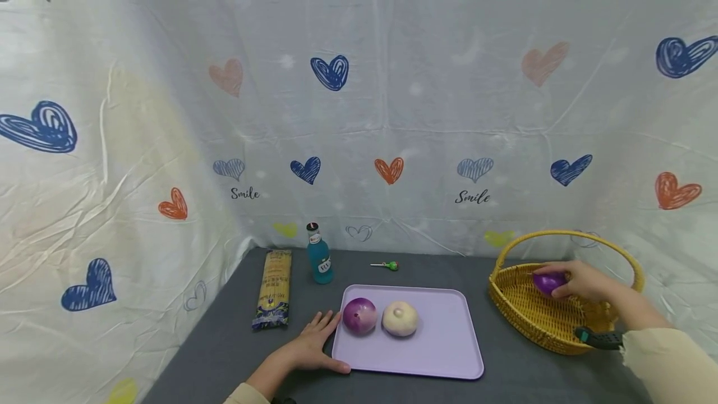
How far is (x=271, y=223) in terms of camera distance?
823mm

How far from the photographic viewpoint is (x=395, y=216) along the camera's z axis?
29.13 inches

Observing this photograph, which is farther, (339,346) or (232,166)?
(232,166)

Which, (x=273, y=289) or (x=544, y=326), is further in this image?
(x=273, y=289)

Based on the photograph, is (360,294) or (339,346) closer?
(339,346)

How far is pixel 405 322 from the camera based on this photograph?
0.562 metres

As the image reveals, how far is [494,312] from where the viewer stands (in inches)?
24.48

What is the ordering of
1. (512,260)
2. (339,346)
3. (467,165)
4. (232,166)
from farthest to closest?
(512,260)
(232,166)
(467,165)
(339,346)

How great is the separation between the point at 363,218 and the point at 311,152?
0.828 ft

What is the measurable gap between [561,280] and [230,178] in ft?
2.776

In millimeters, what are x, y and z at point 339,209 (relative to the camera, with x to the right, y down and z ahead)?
(-64, 26, 751)

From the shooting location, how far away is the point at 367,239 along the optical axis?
808 millimetres

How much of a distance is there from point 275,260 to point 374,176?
399mm

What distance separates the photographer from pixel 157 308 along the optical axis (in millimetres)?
534

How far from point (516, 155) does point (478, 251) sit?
0.326 m

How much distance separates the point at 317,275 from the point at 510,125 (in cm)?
60.3

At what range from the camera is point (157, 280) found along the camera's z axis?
0.535 meters

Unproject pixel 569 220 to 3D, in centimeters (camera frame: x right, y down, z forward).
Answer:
(52.3, 5.2, 67.2)

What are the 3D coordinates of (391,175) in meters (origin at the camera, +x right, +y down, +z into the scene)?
(0.072, -0.072, 0.662)

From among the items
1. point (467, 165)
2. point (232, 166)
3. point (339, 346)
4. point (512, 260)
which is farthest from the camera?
point (512, 260)

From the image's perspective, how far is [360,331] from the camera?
579 millimetres

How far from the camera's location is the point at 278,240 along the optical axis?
862 millimetres

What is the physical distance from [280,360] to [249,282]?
0.325 metres
